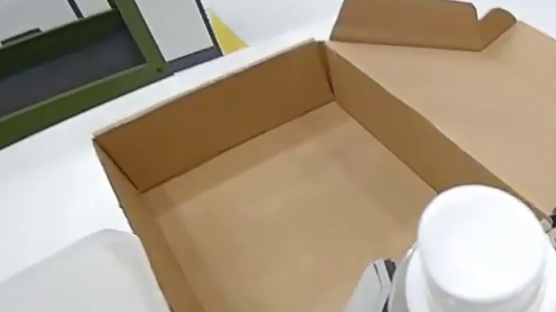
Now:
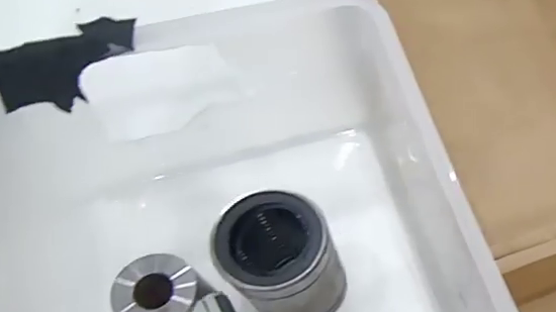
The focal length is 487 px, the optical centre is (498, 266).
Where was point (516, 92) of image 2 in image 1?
[329, 251]
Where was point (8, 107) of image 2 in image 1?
out of view
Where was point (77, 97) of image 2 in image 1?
out of view
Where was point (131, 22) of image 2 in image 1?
out of view
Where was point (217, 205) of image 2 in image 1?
out of view
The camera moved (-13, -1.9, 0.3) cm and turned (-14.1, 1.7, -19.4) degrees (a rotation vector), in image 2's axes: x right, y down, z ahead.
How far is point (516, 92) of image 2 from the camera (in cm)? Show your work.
In image 1: (329, 251)
Lens distortion: small
With the camera's turn undone = (329, 251) rotated by (14.1, -1.7, 19.4) degrees = (340, 66)
Parallax in x = 340 - 516 = -176 px
Pixels from centre = 340 - 498 = -158 px
Depth = (focal length * move right - pixels from centre * move ahead) / parallax = (487 * (-13) - (-158) * 0.3) / (-176) = (-6331 - (-47.4)) / (-176) = -6283.6 / (-176) = 35.7 cm
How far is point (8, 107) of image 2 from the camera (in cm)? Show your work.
In image 1: out of view, so can't triangulate
Depth by eye ~ 21.3 cm
